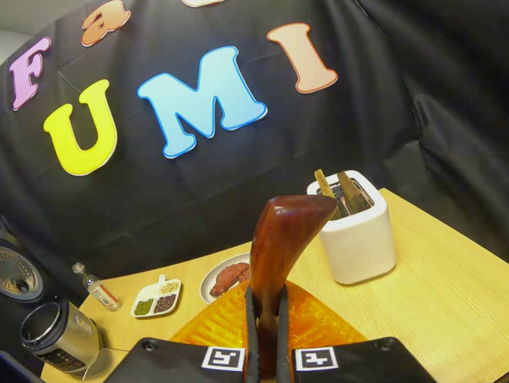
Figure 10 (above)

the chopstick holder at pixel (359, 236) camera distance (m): 0.344
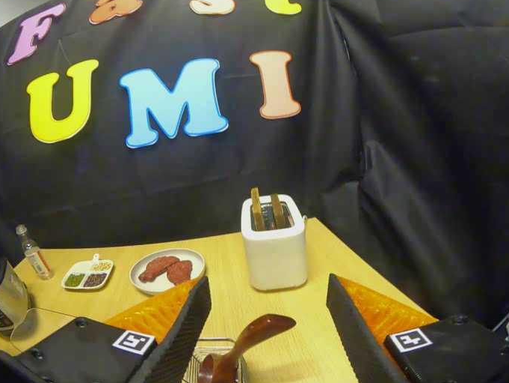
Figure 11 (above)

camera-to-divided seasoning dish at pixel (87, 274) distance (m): 0.542
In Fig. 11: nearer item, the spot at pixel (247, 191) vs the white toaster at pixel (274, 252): white toaster at pixel (274, 252)
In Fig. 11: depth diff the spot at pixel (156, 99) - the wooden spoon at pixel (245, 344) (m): 0.573
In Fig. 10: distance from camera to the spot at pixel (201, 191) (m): 0.819
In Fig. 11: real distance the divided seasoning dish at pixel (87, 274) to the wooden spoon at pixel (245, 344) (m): 0.611
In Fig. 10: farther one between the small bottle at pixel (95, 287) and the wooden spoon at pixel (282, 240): small bottle
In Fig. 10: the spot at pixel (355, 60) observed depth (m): 0.720
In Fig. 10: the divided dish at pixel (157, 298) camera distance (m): 0.580
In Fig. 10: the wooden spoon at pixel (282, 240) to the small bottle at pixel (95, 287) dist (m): 0.740
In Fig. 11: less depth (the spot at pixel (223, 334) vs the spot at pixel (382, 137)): spot at pixel (223, 334)
